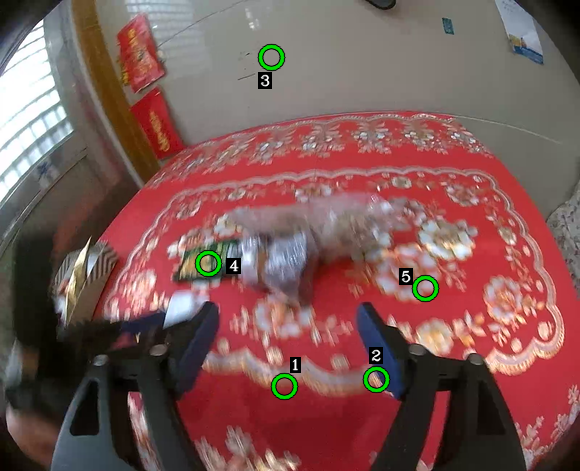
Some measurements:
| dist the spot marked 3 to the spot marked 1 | 64.4 cm |
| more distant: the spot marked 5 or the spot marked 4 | the spot marked 4 |
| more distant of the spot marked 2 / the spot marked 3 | the spot marked 3 |
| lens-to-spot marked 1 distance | 13.8 cm |
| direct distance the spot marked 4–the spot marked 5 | 21.3 cm |
